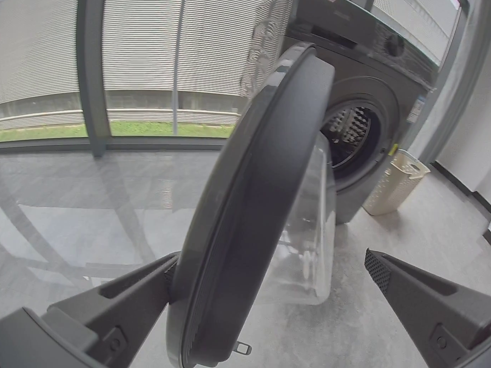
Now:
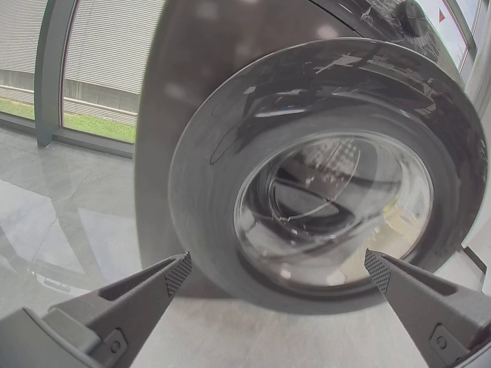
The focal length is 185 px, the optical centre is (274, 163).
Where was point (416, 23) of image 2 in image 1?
[397, 48]
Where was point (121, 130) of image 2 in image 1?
[169, 127]
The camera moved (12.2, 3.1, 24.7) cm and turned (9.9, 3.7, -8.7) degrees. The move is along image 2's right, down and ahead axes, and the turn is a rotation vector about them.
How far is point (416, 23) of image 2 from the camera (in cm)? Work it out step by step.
Match in image 1: (397, 48)
Lens distortion: too large to triangulate
Depth by eye ≈ 19.1 cm
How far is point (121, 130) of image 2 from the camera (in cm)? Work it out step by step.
Match in image 1: (169, 127)
Lens distortion: too large to triangulate
Depth by eye ≈ 83.3 cm
